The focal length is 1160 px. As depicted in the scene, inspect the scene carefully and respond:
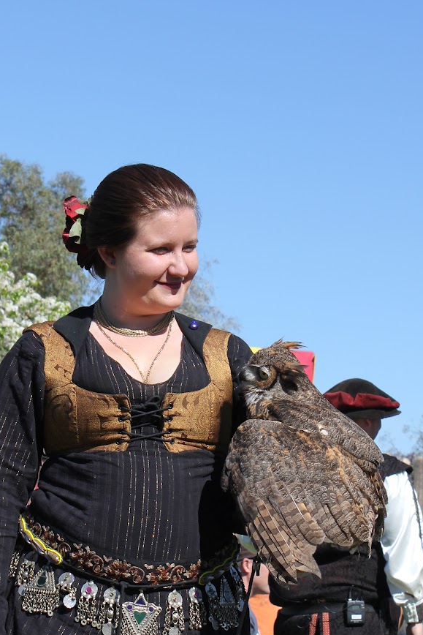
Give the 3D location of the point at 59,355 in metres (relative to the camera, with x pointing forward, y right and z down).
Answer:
(2.92, -0.38, 0.10)

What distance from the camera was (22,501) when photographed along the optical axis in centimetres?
291

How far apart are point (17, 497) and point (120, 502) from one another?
11.2 inches

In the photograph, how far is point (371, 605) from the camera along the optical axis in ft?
16.0

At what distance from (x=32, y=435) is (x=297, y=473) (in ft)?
2.23

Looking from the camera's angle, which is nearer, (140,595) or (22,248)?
(140,595)

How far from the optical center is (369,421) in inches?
201

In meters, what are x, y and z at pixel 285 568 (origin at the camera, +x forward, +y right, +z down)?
(2.64, 0.17, 0.58)

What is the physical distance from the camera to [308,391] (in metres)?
3.02

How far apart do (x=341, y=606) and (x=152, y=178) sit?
2.45 m

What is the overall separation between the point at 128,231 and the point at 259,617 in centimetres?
520

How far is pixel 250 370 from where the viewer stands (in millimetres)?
2989

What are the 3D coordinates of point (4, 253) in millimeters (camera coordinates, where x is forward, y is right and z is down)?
(19749, -3529, -1084)

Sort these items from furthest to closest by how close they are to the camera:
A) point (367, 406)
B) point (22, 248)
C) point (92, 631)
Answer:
point (22, 248) > point (367, 406) > point (92, 631)

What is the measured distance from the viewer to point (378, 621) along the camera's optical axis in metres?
4.83

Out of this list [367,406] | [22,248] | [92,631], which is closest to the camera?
[92,631]

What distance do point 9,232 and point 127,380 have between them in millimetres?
32424

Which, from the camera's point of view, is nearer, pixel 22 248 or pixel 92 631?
pixel 92 631

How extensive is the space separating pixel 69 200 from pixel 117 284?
0.34 metres

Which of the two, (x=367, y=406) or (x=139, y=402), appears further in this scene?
(x=367, y=406)

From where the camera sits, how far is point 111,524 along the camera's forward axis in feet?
9.11

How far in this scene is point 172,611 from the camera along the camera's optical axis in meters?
2.76

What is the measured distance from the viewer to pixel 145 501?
2803mm
